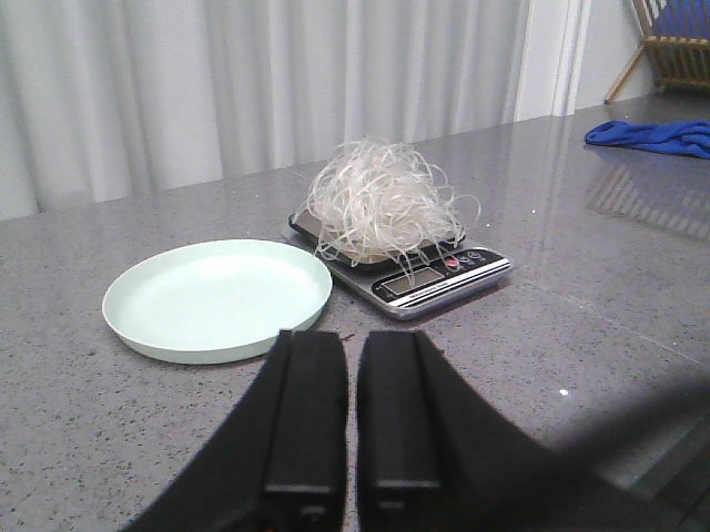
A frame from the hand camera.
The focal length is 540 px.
Q: Say the depth of the spot at pixel (402, 48).
(A) 94.5 centimetres (B) 52.8 centimetres (C) 29.5 centimetres
A: A
Q: Give the depth of the spot at pixel (683, 172) relative to the camera.
(A) 28.8 centimetres (B) 84.0 centimetres (C) 49.2 centimetres
A: B
Q: How long would a straight line from the spot at pixel (496, 309) to the spot at pixel (402, 48) be?
(A) 62.1 centimetres (B) 37.3 centimetres (C) 103.2 centimetres (D) 171.5 centimetres
A: A
Q: Please estimate how far the spot at pixel (203, 208) lies from the spot at pixel (202, 95).
(A) 10.3 centimetres (B) 17.1 centimetres
A: B
